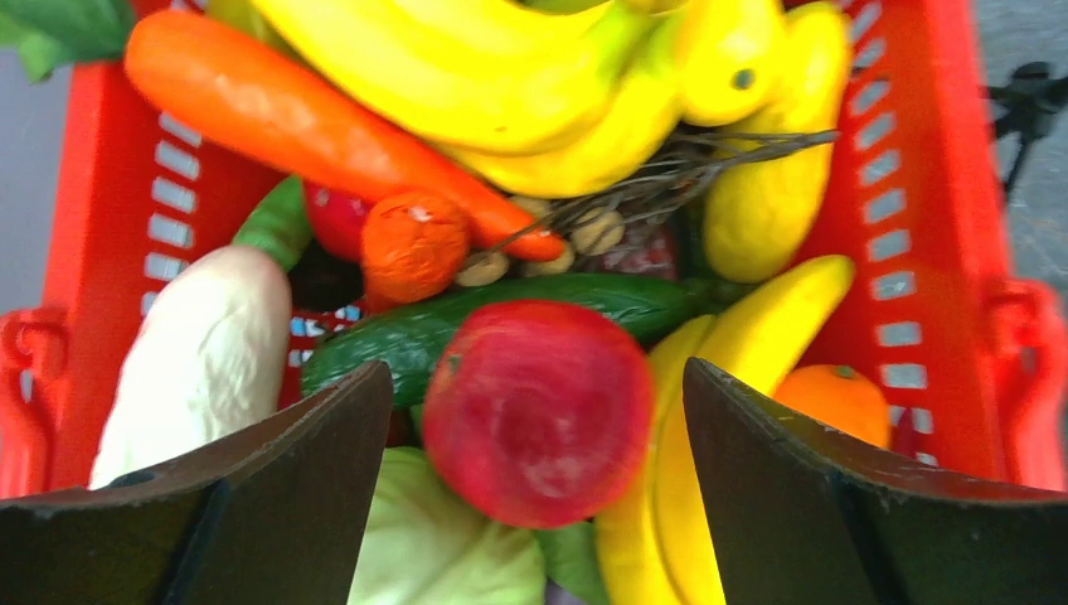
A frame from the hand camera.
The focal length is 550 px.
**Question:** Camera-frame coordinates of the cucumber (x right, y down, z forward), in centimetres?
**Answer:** (-6.0, 1.4, 21.7)

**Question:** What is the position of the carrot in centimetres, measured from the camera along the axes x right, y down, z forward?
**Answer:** (-8.3, -6.7, 19.7)

